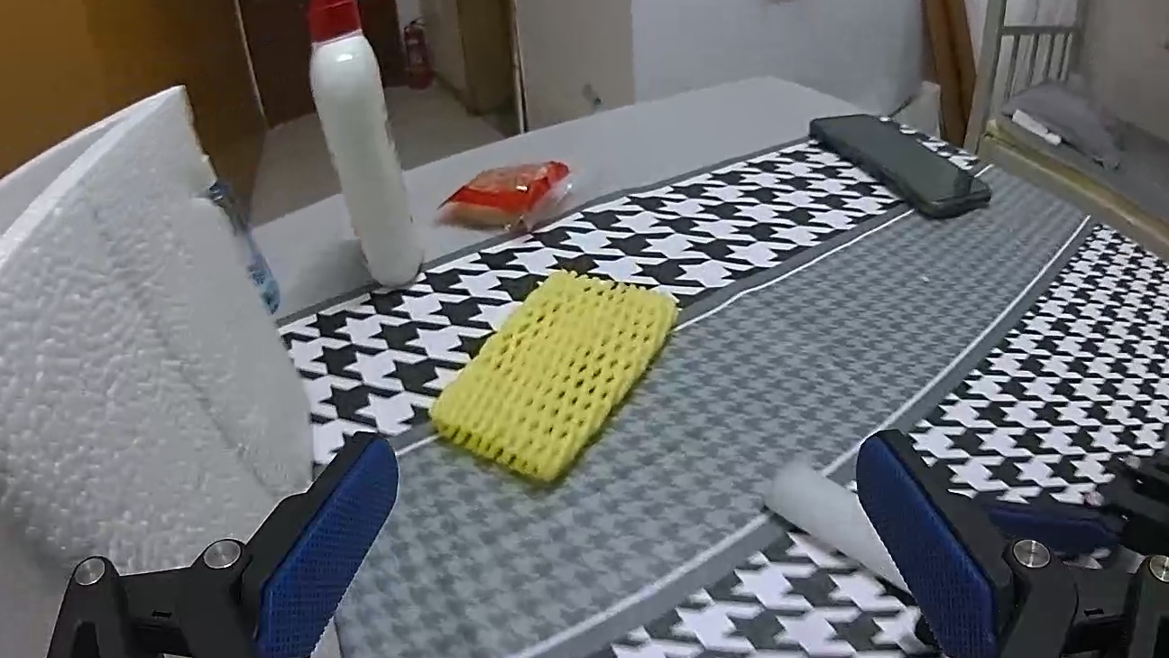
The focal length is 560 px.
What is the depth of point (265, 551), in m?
0.065
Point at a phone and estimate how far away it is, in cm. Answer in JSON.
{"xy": [938, 188], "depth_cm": 35.4}
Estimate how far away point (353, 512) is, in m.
0.087
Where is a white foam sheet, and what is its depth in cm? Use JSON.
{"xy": [151, 322], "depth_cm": 10.1}
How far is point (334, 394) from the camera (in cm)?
24.0
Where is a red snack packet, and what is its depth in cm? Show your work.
Pixel: (508, 196)
Opposite edges: (442, 205), (569, 189)
Size in the image = sqrt((569 - 442)**2 + (205 - 189)**2) = 128 px
True size ~ 8.7 cm
Depth = focal length * true size / size in the image = 560 * 8.7 / 128 = 38.1 cm
